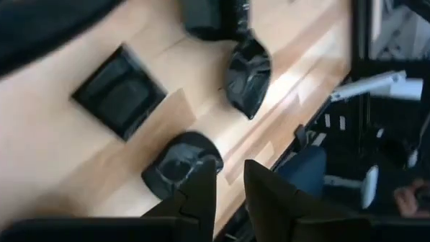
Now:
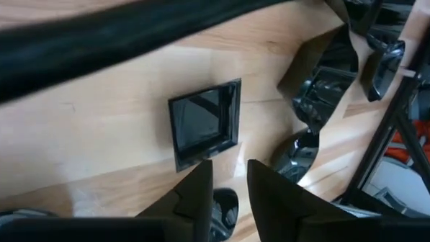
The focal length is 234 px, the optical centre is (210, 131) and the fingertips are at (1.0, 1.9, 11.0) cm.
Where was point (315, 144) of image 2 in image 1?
[261, 48]
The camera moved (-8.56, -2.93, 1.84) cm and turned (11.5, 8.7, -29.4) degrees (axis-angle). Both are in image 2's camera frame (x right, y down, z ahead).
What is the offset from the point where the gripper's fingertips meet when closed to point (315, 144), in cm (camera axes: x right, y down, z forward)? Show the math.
Match in image 1: (261, 48)
Lens distortion: small
With the camera's turn undone = (261, 48) rotated by (-11.5, -8.7, 29.4) degrees = (245, 122)
Parallax in x = 245 − 315 = -70 px
Pixels from centre = 245 − 210 = 35 px
Depth = (focal length × move right − pixels from centre × move ahead) ÷ parallax = (234 × (-8.56) − 35 × 1.84) ÷ (-70) = (-2003.04 − 64.4) ÷ (-70) = -2067.44 ÷ (-70) = 29.5 cm
Right of the camera = (x − centre x) × depth ÷ focal length = (315 − 210) × 29.5 ÷ 234 = 13.2 cm
Down from the camera = (y − centre y) × depth ÷ focal length = (144 − 131) × 29.5 ÷ 234 = 1.6 cm
From the fingertips = (right, down, depth) − fingertips = (13.2, 1.6, 29.5) − (1.0, 1.9, 11.0) = (12.2, -0.3, 18.5) cm
Would closing now pinch that exact spot? no
